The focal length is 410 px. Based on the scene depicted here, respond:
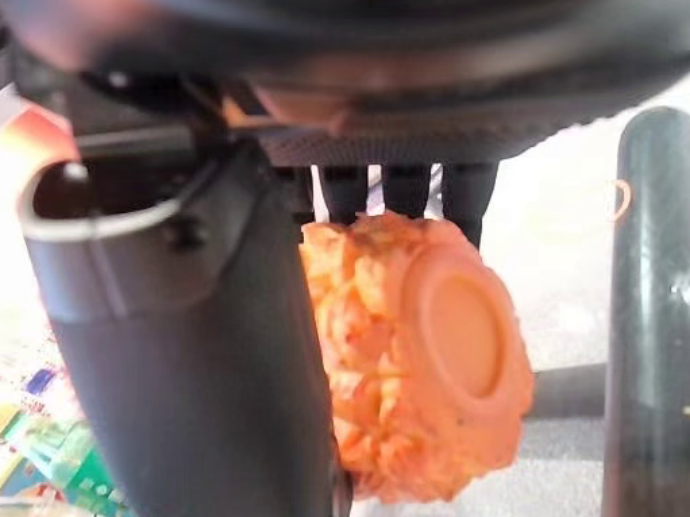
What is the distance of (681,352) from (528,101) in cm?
11.7

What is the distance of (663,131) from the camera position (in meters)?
0.189

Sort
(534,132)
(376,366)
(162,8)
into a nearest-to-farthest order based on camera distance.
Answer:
(162,8), (534,132), (376,366)

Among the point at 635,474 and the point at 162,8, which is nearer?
the point at 162,8

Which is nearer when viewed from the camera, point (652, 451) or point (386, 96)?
point (386, 96)

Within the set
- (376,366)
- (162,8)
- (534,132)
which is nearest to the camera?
(162,8)

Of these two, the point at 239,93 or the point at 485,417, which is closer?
the point at 239,93

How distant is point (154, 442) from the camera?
52 mm

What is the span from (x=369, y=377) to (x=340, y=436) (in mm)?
15

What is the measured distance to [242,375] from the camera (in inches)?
2.06

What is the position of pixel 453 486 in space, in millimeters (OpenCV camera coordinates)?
(26, 55, 94)

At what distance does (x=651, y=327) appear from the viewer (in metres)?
0.131

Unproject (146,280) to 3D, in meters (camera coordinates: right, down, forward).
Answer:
(-0.022, 0.002, 0.045)

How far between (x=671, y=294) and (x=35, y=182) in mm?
173

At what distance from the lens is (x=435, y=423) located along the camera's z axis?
0.296 ft

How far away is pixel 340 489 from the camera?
8.3 cm

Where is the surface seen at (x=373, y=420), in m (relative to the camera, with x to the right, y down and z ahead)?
(0.006, 0.037, 0.090)

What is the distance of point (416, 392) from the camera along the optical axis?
0.292ft

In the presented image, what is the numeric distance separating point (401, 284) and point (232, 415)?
0.171 feet

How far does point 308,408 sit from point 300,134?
1.80 inches

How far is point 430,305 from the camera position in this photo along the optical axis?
95mm

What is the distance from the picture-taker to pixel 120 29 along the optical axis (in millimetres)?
46
